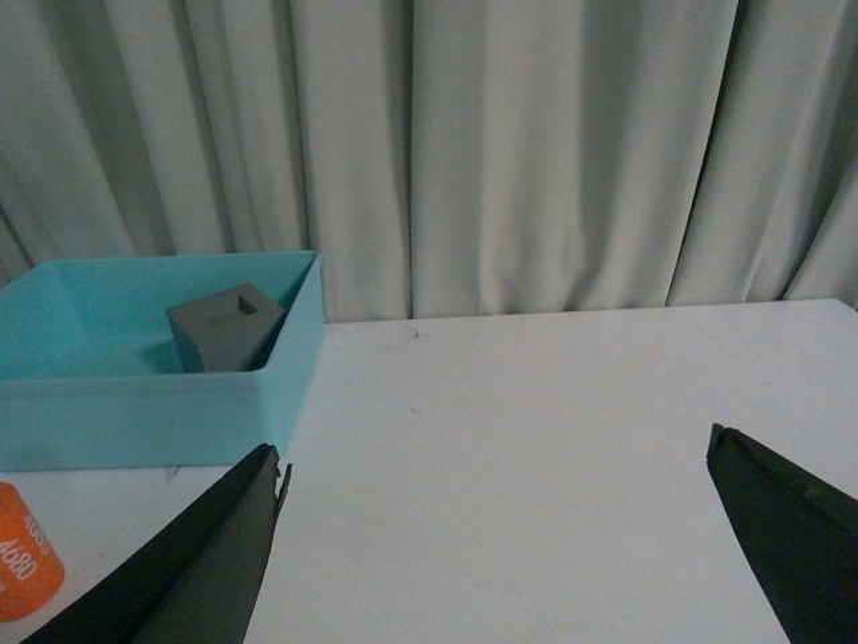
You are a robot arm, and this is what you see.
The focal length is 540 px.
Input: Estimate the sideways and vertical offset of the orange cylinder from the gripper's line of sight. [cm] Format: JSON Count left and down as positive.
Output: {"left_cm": 26.3, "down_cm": 23.1}
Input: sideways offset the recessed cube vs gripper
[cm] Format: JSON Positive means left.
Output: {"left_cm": 19.8}
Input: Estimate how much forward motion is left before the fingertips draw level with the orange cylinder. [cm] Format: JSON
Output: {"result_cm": 13.9}
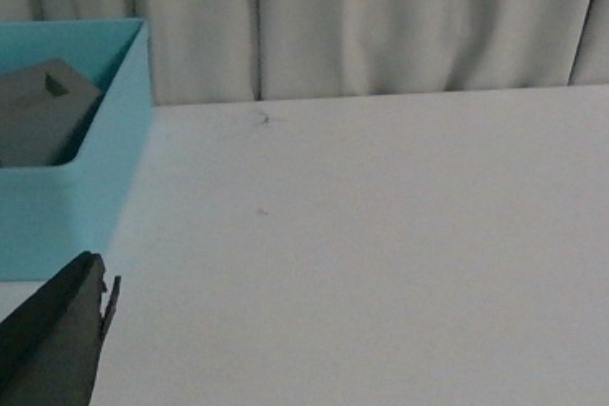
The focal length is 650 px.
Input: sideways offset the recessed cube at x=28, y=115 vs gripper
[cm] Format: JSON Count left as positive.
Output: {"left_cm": 20.5}
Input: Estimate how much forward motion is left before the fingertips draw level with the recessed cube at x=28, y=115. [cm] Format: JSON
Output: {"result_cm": 34.5}
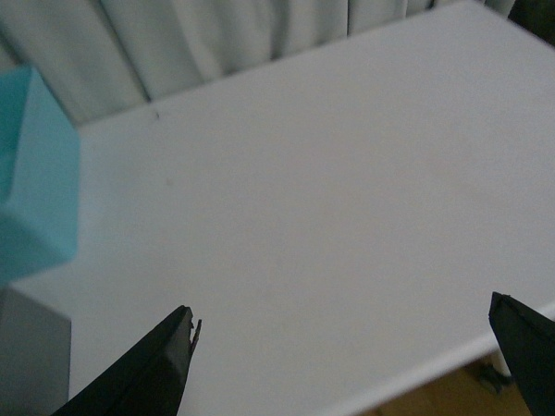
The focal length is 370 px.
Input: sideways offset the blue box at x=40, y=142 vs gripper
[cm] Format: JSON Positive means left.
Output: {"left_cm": 26.8}
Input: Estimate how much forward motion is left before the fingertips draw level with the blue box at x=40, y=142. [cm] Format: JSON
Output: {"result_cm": 28.5}
